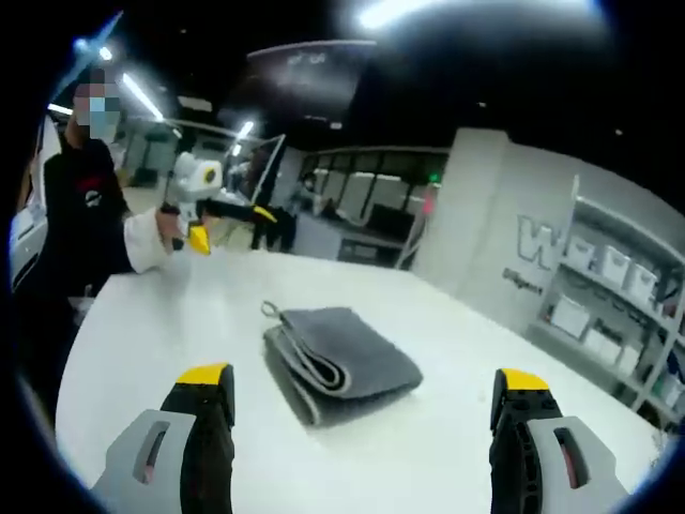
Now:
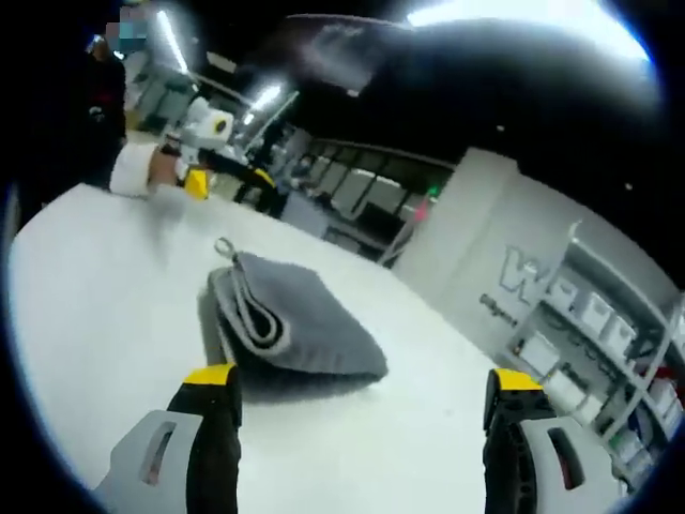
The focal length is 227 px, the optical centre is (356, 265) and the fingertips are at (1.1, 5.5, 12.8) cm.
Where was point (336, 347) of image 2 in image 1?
[381, 373]
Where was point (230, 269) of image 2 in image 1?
[281, 327]
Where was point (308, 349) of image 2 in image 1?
[364, 380]
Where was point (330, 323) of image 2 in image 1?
[374, 354]
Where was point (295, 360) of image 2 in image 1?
[356, 390]
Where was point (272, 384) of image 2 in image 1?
[340, 411]
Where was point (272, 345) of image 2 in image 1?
[340, 386]
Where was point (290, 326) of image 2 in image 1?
[348, 369]
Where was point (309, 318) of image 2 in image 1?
[358, 353]
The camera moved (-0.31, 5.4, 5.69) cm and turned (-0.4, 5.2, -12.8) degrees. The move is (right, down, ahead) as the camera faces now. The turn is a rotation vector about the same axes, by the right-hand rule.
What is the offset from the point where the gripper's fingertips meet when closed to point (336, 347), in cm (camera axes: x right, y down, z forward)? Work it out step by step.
Match in image 1: (381, 373)
Lens distortion: too large to triangulate
Depth ≈ 18.8 cm
Right of the camera ≈ -1.7 cm
Down from the camera ≈ 7.1 cm
Offset = (right, down, depth) - fingertips = (-1.7, 7.1, 18.8) - (1.1, 5.5, 12.8) = (-2.8, 1.6, 6.0) cm
Between the fingers? no
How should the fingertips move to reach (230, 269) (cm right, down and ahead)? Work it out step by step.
Match in image 1: (281, 327)
Lens distortion: too large to triangulate
Depth ≈ 23.1 cm
Right of the camera ≈ -14.3 cm
Down from the camera ≈ 0.4 cm
Offset = (right, down, depth) - fingertips = (-14.3, 0.4, 23.1) - (1.1, 5.5, 12.8) = (-15.4, -5.1, 10.3) cm
Between the fingers? no
